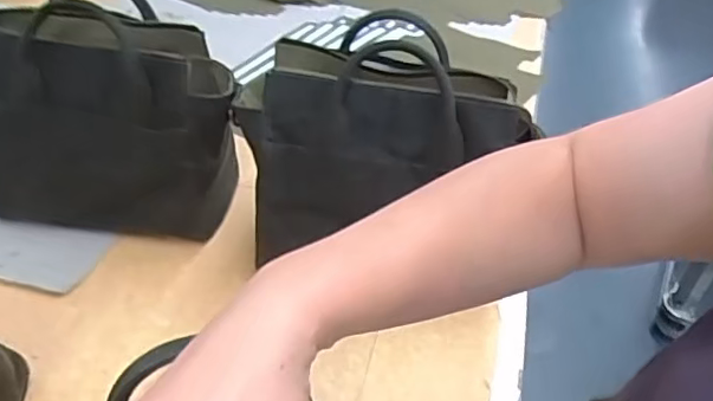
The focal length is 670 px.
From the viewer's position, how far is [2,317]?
0.65 meters

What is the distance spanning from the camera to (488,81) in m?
0.60

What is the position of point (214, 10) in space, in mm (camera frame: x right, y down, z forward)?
(-225, -309, 1102)

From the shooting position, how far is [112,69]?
0.65 m

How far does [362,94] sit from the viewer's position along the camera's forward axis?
0.60 m

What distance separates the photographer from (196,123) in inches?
25.16

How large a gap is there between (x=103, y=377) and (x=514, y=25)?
78.6cm

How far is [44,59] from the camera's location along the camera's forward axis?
66.0 centimetres

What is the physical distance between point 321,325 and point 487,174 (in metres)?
0.12

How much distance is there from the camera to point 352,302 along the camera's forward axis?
298 mm

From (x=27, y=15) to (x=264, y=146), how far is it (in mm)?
269

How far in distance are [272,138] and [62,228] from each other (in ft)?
0.89

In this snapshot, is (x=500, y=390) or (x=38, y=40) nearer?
(x=500, y=390)

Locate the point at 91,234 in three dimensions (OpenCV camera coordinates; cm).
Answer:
(-27.0, 3.4, 73.1)

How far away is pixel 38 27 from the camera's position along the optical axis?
66.8 cm

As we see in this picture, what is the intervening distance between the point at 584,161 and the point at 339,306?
144mm

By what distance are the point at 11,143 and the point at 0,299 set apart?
146 mm

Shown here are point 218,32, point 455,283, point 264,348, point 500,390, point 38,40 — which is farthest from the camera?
point 218,32

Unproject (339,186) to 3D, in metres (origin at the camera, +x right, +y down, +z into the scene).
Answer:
(-0.013, -0.014, 0.615)

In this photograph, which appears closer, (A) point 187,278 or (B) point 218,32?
(A) point 187,278

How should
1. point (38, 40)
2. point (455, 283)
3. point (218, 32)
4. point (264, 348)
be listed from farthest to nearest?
point (218, 32), point (38, 40), point (455, 283), point (264, 348)

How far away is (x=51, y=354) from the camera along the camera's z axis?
63.3cm

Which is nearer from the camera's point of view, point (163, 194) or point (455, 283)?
point (455, 283)
